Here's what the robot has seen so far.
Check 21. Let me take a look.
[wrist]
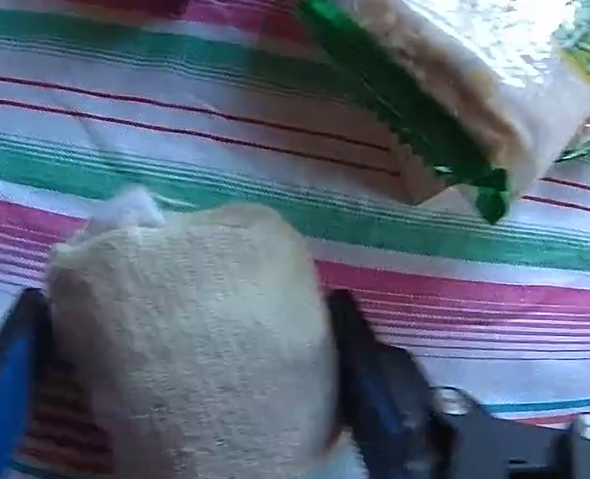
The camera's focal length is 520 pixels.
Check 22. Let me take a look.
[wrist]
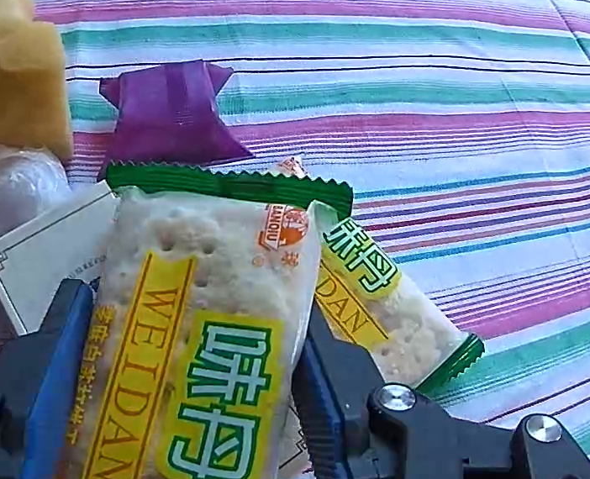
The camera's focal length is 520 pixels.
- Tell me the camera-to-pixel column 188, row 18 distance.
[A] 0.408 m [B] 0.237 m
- [B] 0.237 m
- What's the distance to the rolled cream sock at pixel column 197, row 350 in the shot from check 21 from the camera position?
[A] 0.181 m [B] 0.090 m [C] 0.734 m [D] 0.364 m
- [B] 0.090 m
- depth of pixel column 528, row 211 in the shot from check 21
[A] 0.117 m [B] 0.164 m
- [B] 0.164 m
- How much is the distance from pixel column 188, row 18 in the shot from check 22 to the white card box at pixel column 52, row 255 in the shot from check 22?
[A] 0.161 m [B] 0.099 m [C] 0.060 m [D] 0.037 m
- [A] 0.161 m
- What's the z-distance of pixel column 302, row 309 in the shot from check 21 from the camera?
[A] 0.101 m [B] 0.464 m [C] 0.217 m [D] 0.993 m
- [A] 0.101 m
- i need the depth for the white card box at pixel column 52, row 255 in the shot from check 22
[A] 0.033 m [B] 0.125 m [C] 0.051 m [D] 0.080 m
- [B] 0.125 m
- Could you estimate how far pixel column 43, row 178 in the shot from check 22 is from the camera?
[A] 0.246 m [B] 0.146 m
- [B] 0.146 m
